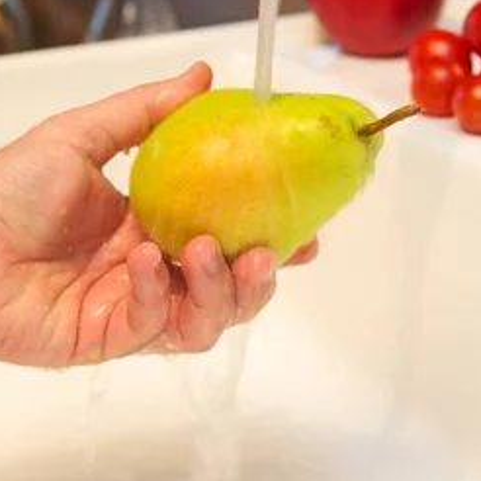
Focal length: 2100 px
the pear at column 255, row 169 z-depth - 31 inches
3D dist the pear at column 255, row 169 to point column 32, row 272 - 5 inches
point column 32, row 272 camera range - 35 inches
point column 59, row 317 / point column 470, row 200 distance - 7 inches
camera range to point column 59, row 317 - 34 inches
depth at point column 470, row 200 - 36 inches
